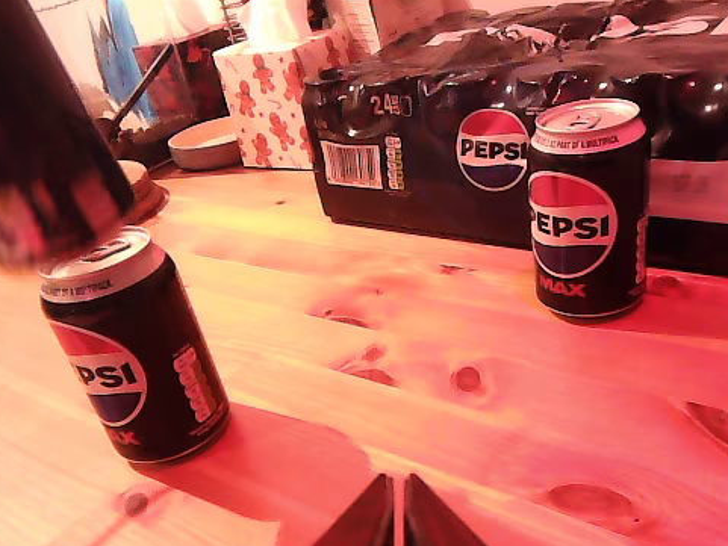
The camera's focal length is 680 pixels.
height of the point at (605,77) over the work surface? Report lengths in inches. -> Its height is 4.6 inches.
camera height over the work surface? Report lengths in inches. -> The camera is at 9.2 inches.
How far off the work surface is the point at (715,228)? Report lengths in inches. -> Its height is 1.3 inches.
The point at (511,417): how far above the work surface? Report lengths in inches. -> Its height is 0.0 inches.
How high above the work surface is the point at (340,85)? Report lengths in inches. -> It's 4.6 inches up.
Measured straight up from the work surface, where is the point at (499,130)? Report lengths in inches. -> It's 3.4 inches up.
